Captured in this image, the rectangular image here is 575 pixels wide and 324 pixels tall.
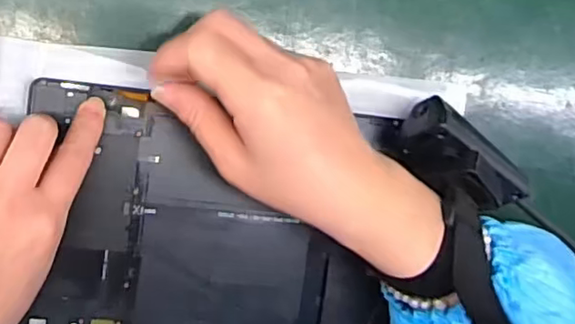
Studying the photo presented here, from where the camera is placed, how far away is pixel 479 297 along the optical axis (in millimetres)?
299

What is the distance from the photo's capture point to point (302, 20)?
342 mm

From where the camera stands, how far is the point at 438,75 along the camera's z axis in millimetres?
373

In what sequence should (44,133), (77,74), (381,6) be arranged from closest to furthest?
(44,133) < (77,74) < (381,6)

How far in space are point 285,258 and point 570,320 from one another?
0.142m

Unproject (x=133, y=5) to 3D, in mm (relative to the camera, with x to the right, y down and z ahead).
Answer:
(-83, -84, 309)

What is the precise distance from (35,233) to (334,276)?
0.185m

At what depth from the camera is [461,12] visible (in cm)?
37.1

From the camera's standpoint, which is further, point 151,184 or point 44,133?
point 151,184

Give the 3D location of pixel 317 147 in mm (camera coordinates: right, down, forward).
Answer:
(12, -7, 280)

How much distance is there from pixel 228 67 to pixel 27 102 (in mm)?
116

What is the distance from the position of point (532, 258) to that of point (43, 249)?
24.4 cm

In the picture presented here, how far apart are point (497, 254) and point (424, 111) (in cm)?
8.2

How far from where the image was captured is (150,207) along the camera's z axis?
0.329 meters

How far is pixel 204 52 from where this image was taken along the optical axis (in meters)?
0.263

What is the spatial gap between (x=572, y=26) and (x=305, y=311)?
237 mm

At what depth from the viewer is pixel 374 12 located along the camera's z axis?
0.355 m

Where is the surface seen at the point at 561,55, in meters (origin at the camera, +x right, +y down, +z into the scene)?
(0.164, -0.067, 0.396)

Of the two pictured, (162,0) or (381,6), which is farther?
(381,6)

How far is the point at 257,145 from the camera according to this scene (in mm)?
273

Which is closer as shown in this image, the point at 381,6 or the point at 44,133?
the point at 44,133

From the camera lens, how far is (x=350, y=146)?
0.295 meters

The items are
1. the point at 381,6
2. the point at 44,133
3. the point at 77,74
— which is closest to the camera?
the point at 44,133
